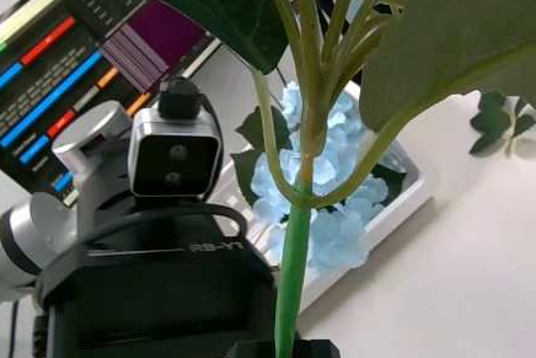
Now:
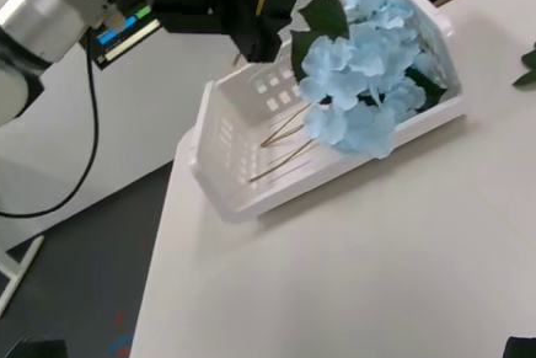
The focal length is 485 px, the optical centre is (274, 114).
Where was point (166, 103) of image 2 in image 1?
hidden
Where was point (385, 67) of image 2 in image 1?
[336, 168]
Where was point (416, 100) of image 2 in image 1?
[378, 193]
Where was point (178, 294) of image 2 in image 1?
out of view
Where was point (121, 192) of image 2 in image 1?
hidden
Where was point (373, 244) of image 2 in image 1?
out of view
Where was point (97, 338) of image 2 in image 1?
out of view
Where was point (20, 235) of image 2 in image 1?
out of view
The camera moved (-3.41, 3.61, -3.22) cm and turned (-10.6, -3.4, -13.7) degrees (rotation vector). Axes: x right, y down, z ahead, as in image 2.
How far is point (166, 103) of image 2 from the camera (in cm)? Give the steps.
Same point in image 1: hidden, so can't triangulate
Estimated depth ≈ 268.0 cm
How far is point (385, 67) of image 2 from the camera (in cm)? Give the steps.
Same point in image 1: (336, 168)
Lens distortion: small
With the camera's turn undone = (336, 168) rotated by (10.6, 3.4, 13.7) degrees = (361, 96)
Parallax in y = 96 − 67 = 29 px
Pixels from centre = 96 − 114 = -18 px
Depth = (focal length × move down − pixels from centre × move ahead) / parallax = (485 × 3.61 − (-18) × (-3.22)) / 29 = (1750.85 − 57.96) / 29 = 1692.89 / 29 = 58.4 cm
